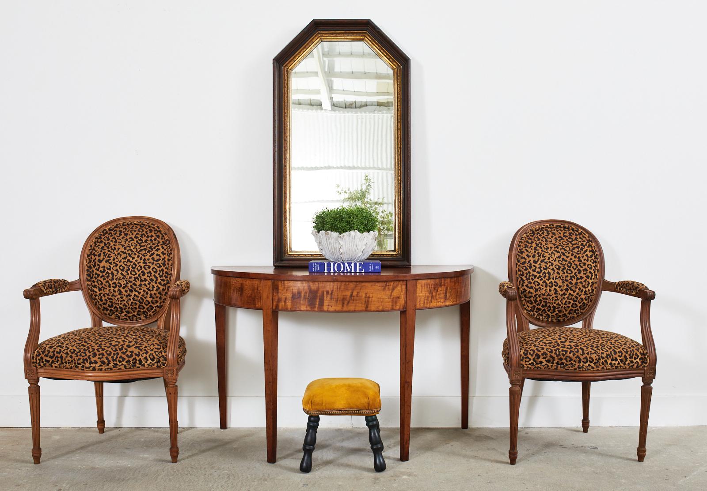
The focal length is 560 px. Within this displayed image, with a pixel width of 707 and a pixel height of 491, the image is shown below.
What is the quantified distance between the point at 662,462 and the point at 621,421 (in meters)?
0.52

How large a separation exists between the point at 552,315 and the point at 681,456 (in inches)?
33.8

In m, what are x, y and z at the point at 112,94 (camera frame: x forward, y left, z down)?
(3.08, 1.33, -0.83)

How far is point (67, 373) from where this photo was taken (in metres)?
2.45

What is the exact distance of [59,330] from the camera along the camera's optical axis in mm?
3111

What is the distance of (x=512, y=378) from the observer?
2.45 metres

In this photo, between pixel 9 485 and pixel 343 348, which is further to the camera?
pixel 343 348

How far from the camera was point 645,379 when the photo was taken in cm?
247

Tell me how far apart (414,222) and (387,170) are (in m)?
0.32

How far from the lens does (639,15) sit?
306 cm

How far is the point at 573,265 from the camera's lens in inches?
113

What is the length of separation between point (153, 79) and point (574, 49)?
2.31 meters

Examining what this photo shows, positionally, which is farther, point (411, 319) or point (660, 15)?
point (660, 15)

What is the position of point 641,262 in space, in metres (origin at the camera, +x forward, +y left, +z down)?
(3.09, -1.59, 0.09)

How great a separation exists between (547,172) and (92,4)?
8.73 feet

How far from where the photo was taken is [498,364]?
313cm

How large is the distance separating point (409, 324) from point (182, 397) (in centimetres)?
145

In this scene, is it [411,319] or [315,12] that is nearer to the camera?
[411,319]

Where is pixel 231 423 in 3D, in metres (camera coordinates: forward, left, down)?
(3.06, 0.67, 0.98)

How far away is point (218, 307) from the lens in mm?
2990

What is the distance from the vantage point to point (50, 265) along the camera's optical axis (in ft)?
10.2
